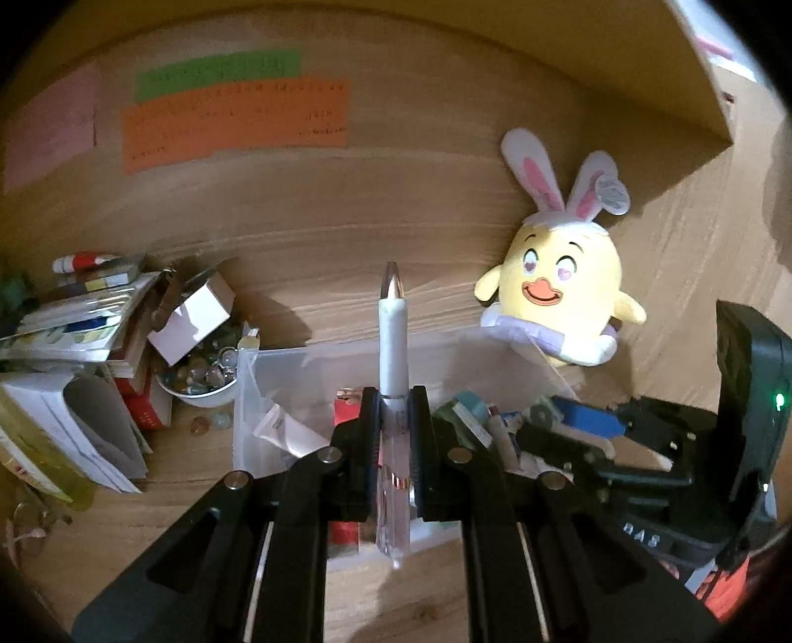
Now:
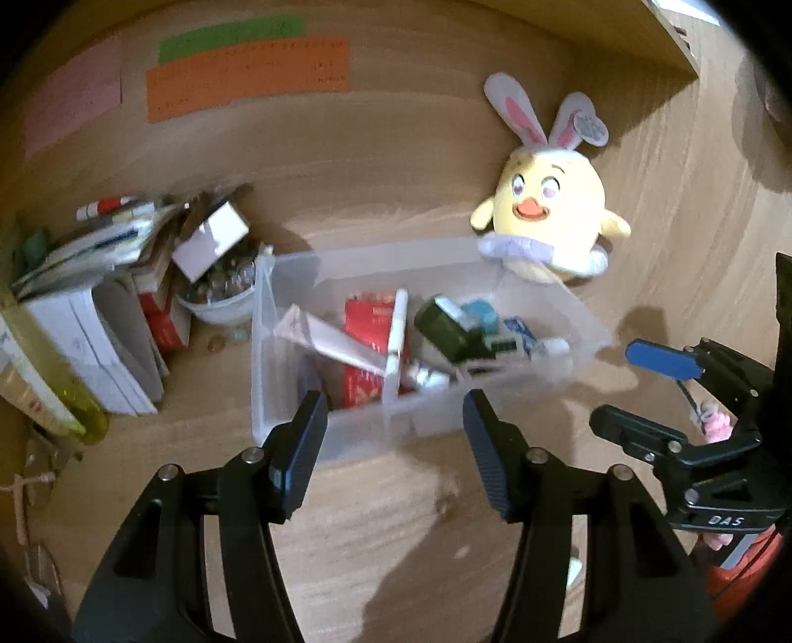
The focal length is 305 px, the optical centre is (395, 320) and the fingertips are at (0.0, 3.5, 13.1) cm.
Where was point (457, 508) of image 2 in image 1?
[438, 614]
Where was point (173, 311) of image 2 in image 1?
[153, 392]
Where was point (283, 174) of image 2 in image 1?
[272, 241]
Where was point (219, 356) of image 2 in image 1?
[203, 440]
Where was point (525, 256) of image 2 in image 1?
[533, 344]
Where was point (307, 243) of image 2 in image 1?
[297, 316]
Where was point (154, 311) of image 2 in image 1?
[132, 395]
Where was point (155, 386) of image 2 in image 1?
[138, 466]
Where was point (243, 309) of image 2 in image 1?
[225, 399]
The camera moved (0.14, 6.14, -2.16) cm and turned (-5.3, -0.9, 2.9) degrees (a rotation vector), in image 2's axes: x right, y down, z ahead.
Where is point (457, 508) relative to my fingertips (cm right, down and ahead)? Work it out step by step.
Same point in image 1: (438, 614)
Lens distortion: too large to triangulate
Estimated depth ≈ 17.3 cm
Right of the camera ≈ 4.1 cm
Down from the camera ≈ 12.6 cm
Offset = (right, down, depth) - fingertips = (4.1, 12.6, 17.3) - (0.0, 3.5, 13.1) = (4.1, 9.1, 4.2) cm
Between the fingers? no
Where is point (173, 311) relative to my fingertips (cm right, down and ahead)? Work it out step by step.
Same point in image 1: (153, 392)
Lens distortion: too large to triangulate
Estimated depth ≈ 22.2 cm
Right of the camera ≈ -20.0 cm
Down from the camera ≈ -0.8 cm
Offset = (right, down, depth) - fingertips = (-20.0, -0.8, 22.2) - (0.0, 3.5, 13.1) = (-20.0, -4.3, 9.1) cm
Between the fingers? no
